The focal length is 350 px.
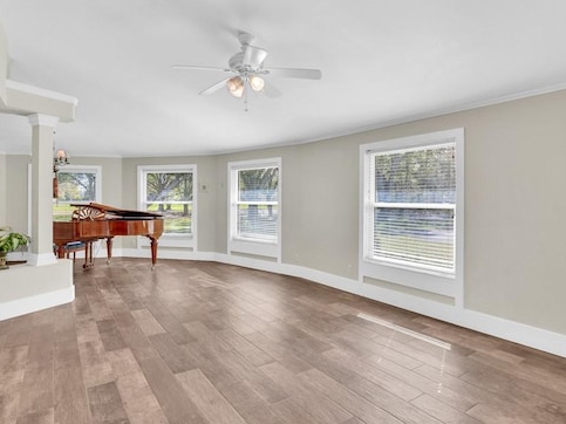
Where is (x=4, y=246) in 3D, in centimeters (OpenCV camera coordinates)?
(-284, 35, 353)

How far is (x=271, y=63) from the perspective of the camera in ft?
9.67

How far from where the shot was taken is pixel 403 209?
13.9 feet

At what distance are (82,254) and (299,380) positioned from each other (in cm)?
639

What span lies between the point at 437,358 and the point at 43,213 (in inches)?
165

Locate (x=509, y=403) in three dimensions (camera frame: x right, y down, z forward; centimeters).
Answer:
(142, 120, 231)

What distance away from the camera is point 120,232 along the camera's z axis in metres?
5.36

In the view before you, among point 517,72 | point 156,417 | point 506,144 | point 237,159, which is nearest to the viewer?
point 156,417

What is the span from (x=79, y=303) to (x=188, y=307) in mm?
1300

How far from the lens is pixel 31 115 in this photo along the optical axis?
3779 mm

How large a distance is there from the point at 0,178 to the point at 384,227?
285 inches

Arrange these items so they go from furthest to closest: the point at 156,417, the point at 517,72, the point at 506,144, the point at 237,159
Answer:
the point at 237,159, the point at 506,144, the point at 517,72, the point at 156,417

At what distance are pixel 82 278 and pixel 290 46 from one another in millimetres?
4729

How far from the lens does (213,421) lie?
206 centimetres

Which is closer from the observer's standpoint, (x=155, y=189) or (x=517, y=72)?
(x=517, y=72)

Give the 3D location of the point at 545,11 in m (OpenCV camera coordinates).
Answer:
(1.49, -1.15, 2.01)

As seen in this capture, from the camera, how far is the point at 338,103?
372 cm

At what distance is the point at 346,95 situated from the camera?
3477mm

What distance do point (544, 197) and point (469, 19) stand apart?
1.77m

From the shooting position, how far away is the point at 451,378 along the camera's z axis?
8.50 ft

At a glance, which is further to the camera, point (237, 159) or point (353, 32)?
point (237, 159)

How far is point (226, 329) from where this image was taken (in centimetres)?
344

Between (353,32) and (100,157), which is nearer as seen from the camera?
(353,32)
